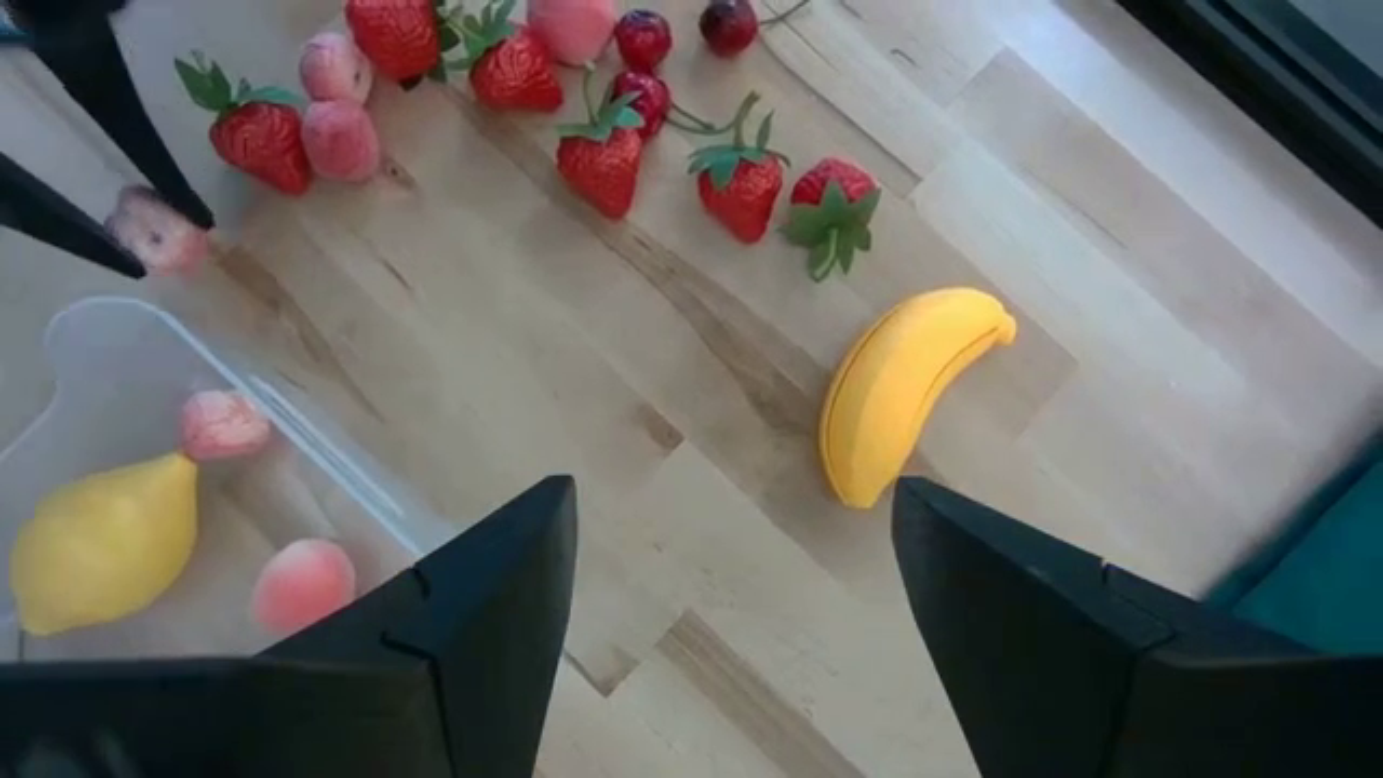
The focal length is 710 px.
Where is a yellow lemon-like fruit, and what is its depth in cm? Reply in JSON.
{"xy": [98, 543], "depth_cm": 21.1}
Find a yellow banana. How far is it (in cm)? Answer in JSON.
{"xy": [897, 390], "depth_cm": 24.3}
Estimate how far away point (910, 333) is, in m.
0.249
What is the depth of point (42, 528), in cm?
21.0
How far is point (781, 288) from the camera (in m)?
0.278
